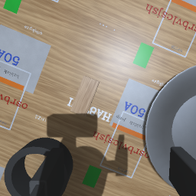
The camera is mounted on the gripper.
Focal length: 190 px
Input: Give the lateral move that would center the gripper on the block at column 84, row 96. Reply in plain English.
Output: Laterally, the block at column 84, row 96 lies away from the gripper tips by 3.7 centimetres to the left.
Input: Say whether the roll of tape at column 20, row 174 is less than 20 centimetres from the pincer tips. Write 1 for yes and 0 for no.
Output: 0
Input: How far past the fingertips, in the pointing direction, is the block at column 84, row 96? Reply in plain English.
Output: The forward distance from the fingertips along the tool axis to the block at column 84, row 96 is 19.8 centimetres.
